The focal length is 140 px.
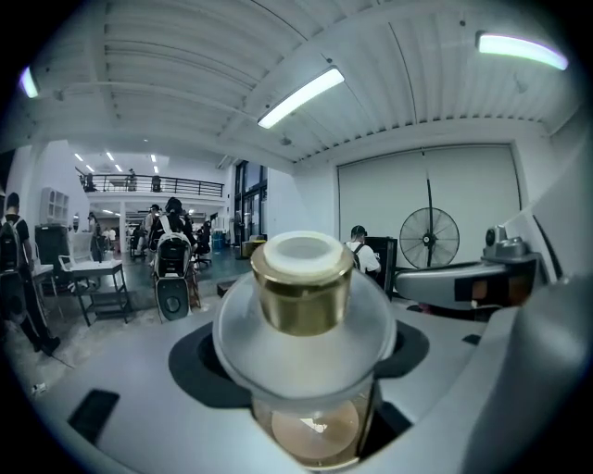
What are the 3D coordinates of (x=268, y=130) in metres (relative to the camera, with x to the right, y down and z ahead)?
(-0.517, -1.841, 2.064)

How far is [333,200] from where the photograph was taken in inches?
110.65

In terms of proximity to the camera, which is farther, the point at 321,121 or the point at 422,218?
the point at 321,121

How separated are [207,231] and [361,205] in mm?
3686

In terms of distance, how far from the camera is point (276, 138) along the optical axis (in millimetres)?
2302

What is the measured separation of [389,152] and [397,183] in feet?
1.95

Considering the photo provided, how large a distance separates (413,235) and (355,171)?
179.5cm

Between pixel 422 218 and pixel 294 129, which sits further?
pixel 294 129

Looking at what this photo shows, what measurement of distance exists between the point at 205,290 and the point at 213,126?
277.2cm

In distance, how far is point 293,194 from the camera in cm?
360.5

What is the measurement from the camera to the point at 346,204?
2.82m

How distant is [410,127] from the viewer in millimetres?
1564

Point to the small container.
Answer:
(306, 324)

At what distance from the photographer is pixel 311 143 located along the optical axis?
248.5 centimetres

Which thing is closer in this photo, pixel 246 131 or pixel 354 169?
pixel 246 131

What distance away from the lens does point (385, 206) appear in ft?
7.60

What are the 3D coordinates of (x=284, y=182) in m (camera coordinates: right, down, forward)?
(-0.370, -1.523, 3.785)

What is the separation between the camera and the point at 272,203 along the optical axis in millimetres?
4207
